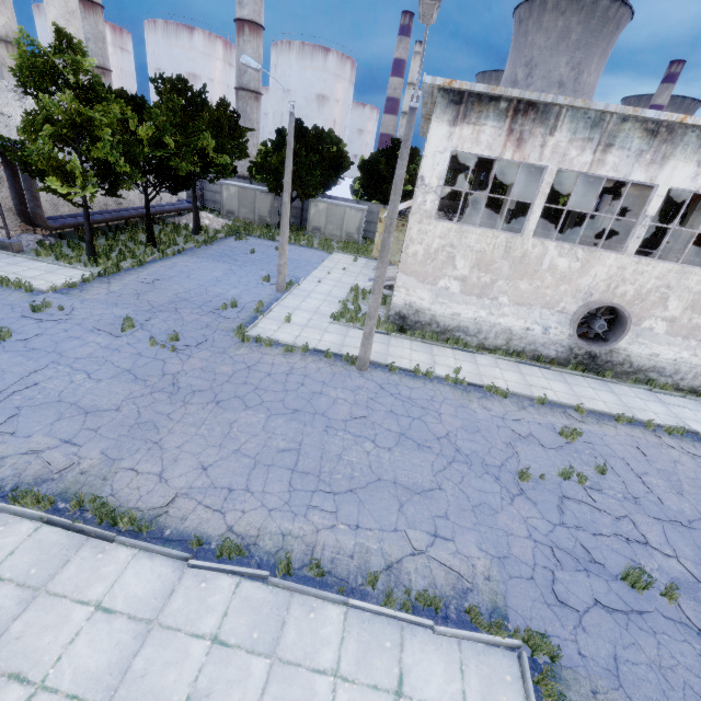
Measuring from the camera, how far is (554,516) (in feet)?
28.8

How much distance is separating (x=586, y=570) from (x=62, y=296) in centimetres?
2051

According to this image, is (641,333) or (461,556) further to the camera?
(641,333)

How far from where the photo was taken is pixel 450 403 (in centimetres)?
1254

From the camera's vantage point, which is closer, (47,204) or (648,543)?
(648,543)

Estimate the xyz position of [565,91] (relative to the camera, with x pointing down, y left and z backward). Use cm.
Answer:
(-5737, -4767, -7762)

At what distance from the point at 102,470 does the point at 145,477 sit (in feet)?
3.19

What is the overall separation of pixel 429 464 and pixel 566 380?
9.63 meters

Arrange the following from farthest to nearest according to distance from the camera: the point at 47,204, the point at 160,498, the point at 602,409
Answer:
the point at 47,204, the point at 602,409, the point at 160,498

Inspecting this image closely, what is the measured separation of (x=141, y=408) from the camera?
32.6ft

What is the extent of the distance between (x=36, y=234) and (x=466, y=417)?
1008 inches

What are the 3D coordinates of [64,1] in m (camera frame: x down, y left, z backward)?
(-30.87, 25.35, -31.02)

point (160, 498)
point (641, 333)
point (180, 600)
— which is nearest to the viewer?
point (180, 600)

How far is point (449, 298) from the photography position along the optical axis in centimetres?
1630

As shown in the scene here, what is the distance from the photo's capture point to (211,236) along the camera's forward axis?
27.1 m

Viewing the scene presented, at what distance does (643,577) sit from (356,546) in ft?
20.9

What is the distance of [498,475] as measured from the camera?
9.73 meters

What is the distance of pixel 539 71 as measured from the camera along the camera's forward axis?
77750mm

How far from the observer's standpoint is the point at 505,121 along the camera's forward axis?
42.8 ft

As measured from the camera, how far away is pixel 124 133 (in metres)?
19.0

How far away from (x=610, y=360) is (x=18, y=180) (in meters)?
32.0

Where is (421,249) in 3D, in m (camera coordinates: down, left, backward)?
(-4.50, -3.14, -15.55)

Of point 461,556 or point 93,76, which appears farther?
point 93,76
